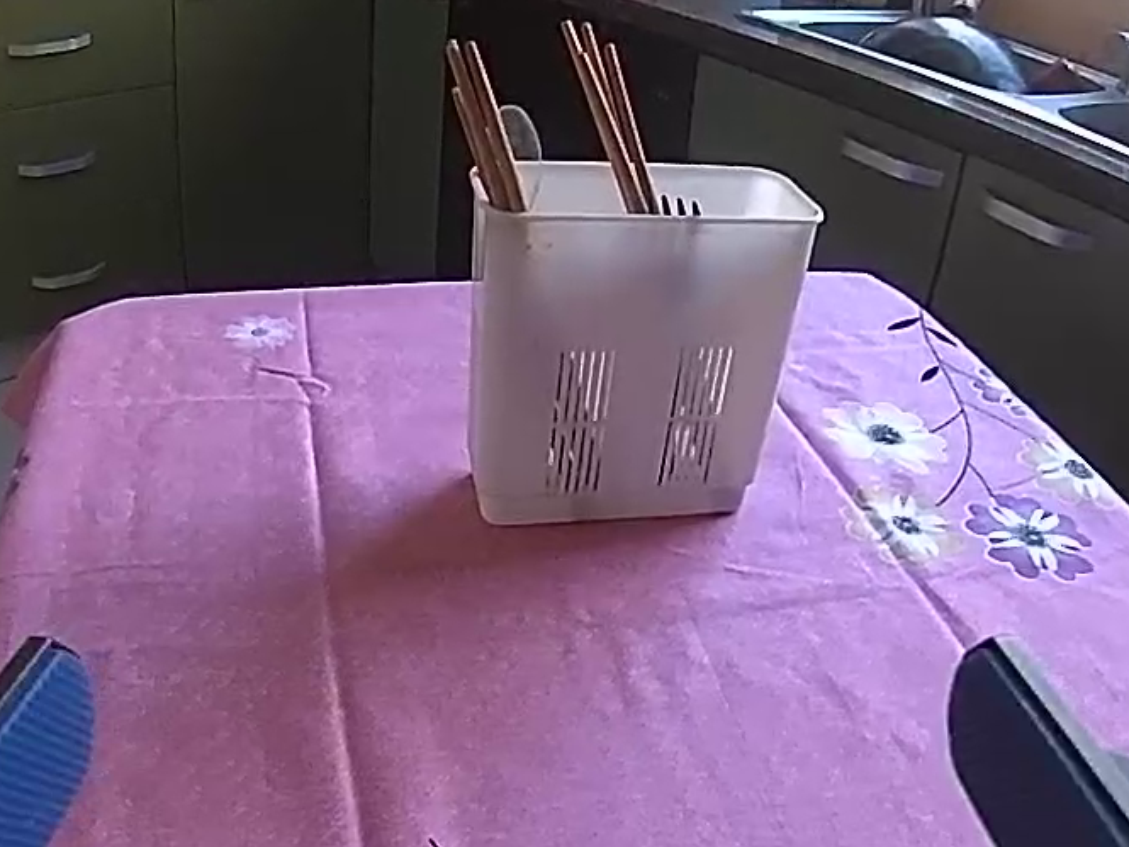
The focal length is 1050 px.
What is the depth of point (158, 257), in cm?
193.7
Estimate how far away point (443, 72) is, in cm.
177.6
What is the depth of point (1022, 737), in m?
0.091
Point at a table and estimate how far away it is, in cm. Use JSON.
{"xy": [564, 746], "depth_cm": 37.4}
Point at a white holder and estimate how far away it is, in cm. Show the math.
Position in the image: (635, 347)
Edges: (472, 341), (784, 348)
Apparent span = √((784 - 472)² + (348 - 341)²) = 312 px
Real span ≈ 13.9 cm
Depth = focal length × real span / apparent span = 1050 × 13.9 / 312 = 46.8 cm
